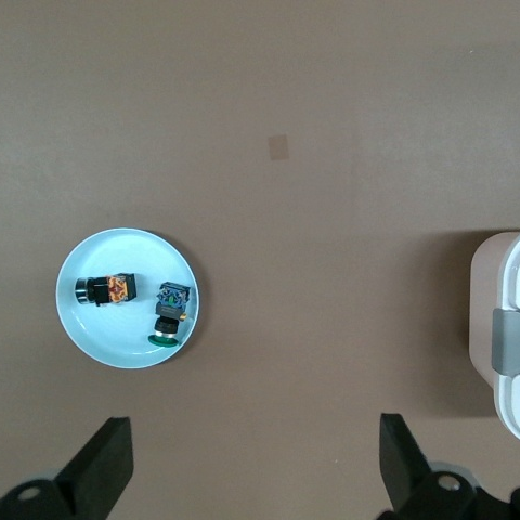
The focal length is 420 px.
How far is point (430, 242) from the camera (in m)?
0.542
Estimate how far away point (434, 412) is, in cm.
57.1
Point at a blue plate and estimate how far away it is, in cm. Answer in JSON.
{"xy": [112, 333], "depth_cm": 56.0}
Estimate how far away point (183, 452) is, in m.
0.584
